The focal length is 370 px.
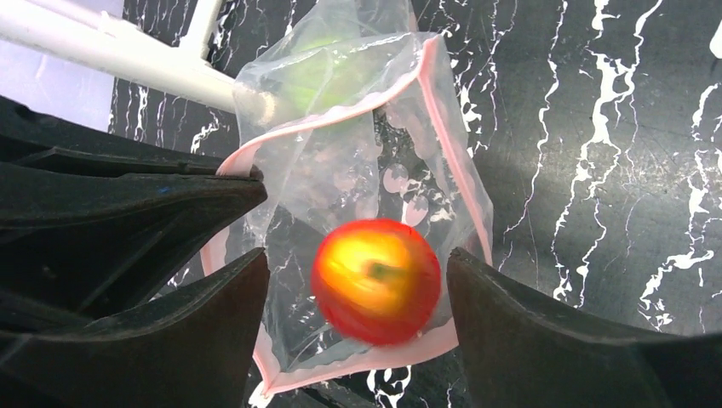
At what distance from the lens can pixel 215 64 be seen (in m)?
0.48

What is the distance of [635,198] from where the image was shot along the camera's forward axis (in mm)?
247

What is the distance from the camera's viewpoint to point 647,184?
0.800 ft

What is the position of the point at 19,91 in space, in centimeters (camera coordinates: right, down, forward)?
(-50.4, -17.2, 53.8)

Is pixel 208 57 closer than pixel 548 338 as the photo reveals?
No

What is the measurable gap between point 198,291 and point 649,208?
277mm

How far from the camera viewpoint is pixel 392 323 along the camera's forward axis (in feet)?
0.48

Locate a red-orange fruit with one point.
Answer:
(376, 280)

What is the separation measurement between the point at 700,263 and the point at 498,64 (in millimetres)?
194

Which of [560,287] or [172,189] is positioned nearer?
[172,189]

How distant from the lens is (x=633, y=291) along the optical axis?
0.25 meters

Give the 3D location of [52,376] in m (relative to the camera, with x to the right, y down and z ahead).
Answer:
(-0.041, 0.023, 0.049)

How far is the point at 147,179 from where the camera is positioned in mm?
121

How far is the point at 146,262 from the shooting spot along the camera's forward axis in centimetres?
13.9

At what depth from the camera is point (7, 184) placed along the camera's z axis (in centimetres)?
8.7

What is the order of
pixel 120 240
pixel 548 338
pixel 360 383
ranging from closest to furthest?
pixel 548 338 < pixel 120 240 < pixel 360 383

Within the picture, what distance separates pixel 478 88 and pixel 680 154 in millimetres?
143

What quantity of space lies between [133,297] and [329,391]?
0.29 meters
